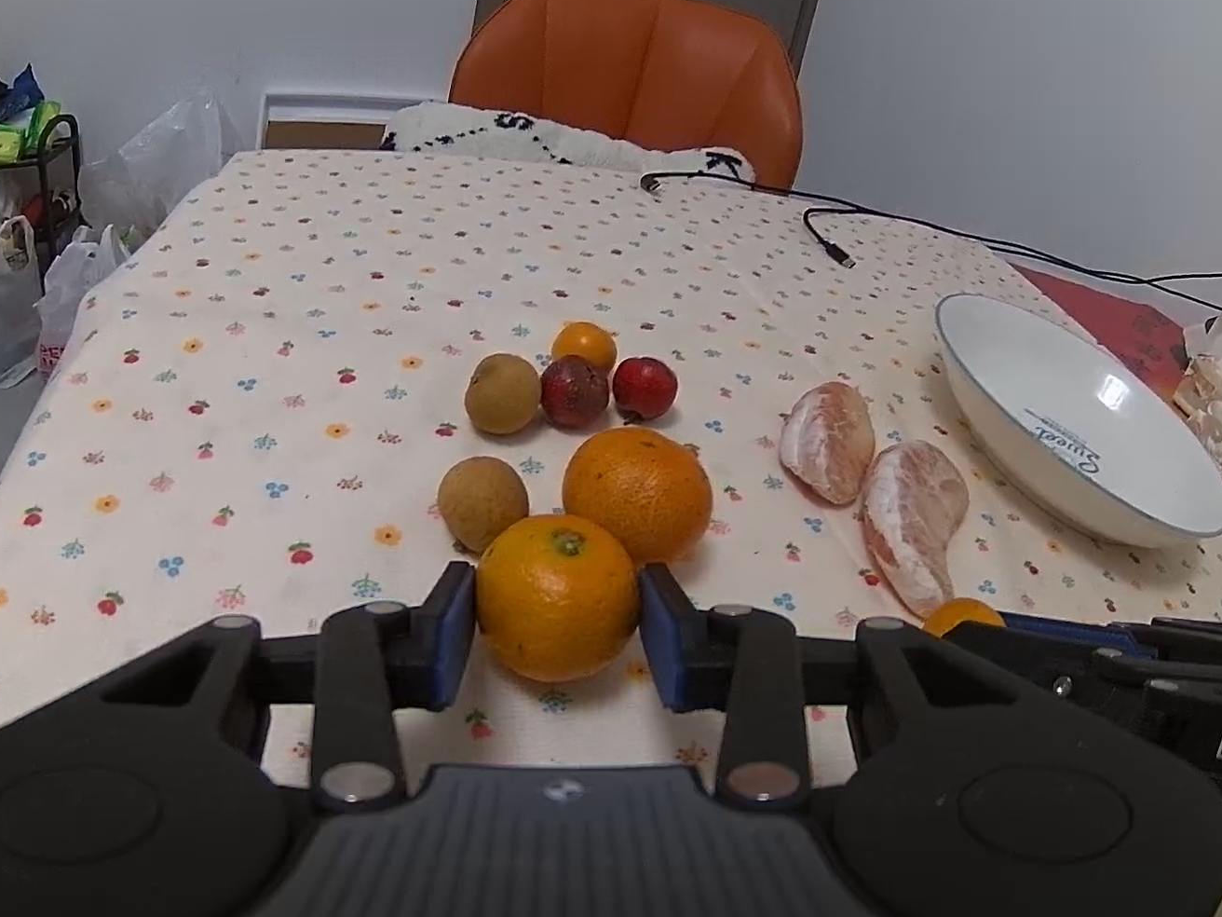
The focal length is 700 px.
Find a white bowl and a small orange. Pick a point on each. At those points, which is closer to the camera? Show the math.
White bowl: at (1052, 408), depth ≈ 33.9 cm
Small orange: at (555, 584), depth ≈ 14.1 cm
Comparison: 14.1 < 33.9
Closer: small orange
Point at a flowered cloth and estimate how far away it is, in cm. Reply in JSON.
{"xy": [250, 429], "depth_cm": 21.8}
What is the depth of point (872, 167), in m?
1.446
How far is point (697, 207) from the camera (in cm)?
49.9
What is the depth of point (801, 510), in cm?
23.7
